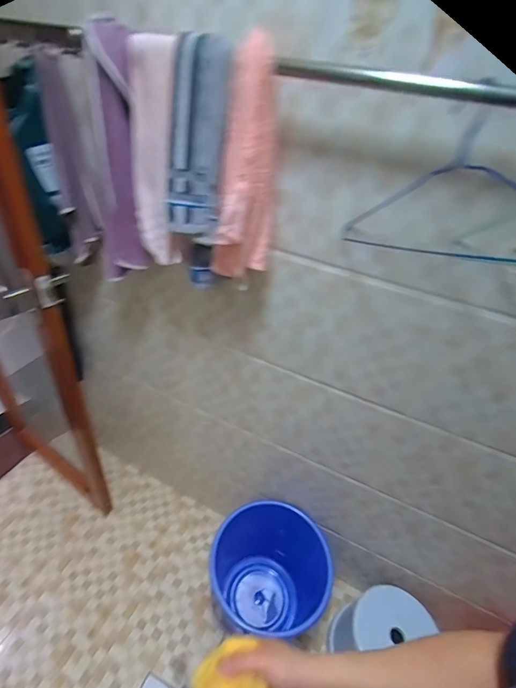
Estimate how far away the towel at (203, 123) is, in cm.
57.3
